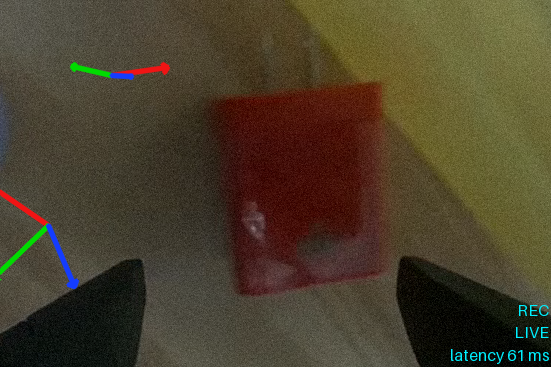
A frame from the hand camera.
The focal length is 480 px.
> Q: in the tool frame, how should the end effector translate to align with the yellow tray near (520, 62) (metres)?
Move 0.089 metres right and 0.041 metres up.
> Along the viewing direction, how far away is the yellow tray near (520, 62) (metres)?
0.164 metres, roughly.
